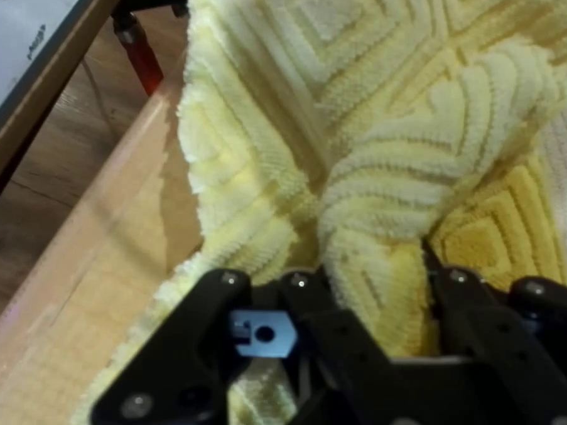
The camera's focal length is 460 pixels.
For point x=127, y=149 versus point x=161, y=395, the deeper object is point x=127, y=149.
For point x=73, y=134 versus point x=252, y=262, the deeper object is point x=73, y=134.
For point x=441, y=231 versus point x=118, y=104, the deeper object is point x=118, y=104.
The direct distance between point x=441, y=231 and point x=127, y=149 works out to 13.1 centimetres.
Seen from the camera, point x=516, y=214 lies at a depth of 15.2 centimetres.
